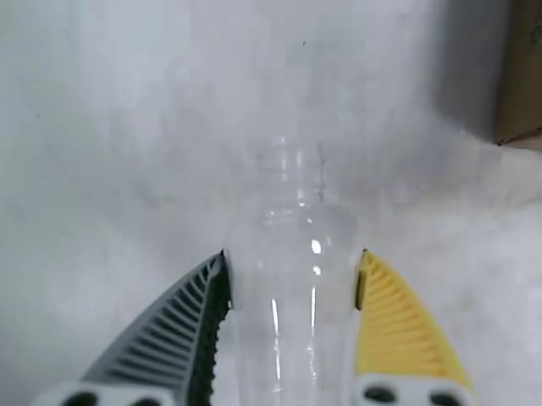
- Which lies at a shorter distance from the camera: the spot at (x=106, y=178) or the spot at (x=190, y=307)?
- the spot at (x=190, y=307)
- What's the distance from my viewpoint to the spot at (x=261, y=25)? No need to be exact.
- 187 mm
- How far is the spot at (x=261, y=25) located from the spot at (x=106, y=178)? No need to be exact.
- 107 mm
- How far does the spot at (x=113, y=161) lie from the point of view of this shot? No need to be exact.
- 189 mm
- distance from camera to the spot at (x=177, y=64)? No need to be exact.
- 188 mm
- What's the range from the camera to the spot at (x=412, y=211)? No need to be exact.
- 185 mm
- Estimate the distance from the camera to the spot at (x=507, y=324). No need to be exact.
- 184 mm
